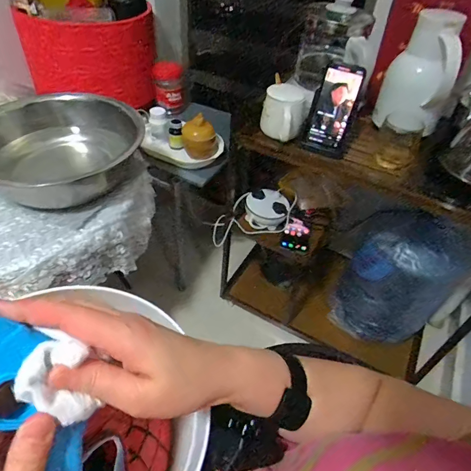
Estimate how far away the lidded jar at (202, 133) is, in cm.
104.3
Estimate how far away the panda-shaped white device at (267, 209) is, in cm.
106.7
